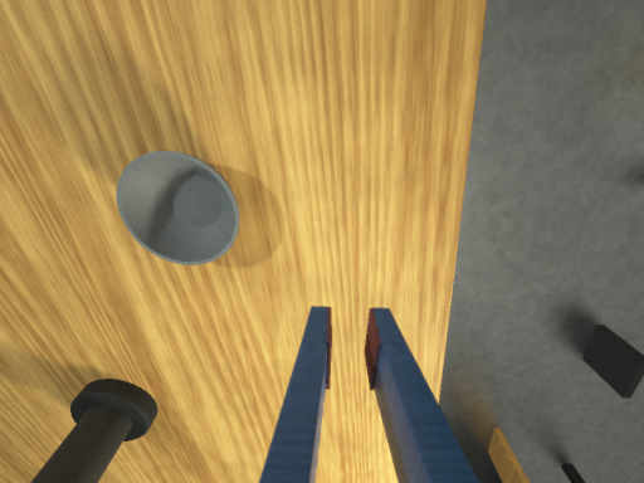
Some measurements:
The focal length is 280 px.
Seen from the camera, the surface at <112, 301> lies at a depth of 0.274 metres.
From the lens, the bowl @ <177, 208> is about 0.228 metres away.
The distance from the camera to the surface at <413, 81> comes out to 0.191 metres.
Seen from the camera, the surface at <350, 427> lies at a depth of 0.357 metres.
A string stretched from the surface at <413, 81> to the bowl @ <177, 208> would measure 0.203 metres.
